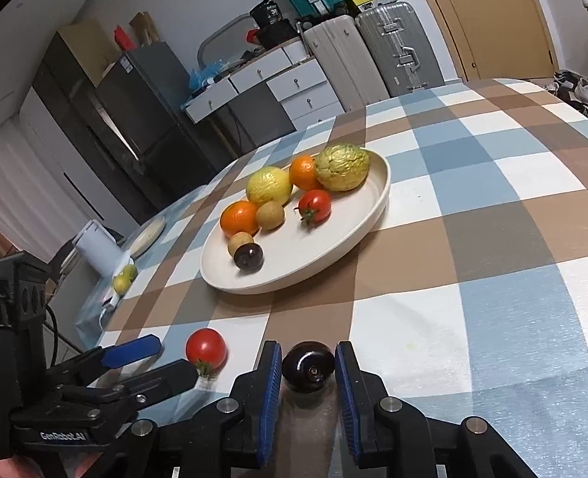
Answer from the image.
Of the spot at pixel [455, 333] and the spot at pixel [332, 111], the one farther from the camera is the spot at pixel [332, 111].
Seen from the camera, the spot at pixel [99, 257] lies at a depth of 101 cm.
The camera sees the spot at pixel [269, 102] at a depth of 230 cm.
Measured in 3D, the distance from the spot at pixel [401, 151] to the spot at pixel [269, 102] is 231 cm.
Between the spot at pixel [401, 151] and the spot at pixel [138, 221], the one that lies farther from the camera is the spot at pixel [138, 221].
The camera depth at the spot at pixel [192, 193] is 112 cm.
In the real scene, the spot at pixel [332, 111] and the spot at pixel [138, 221] are separated by 260 cm, point to point.
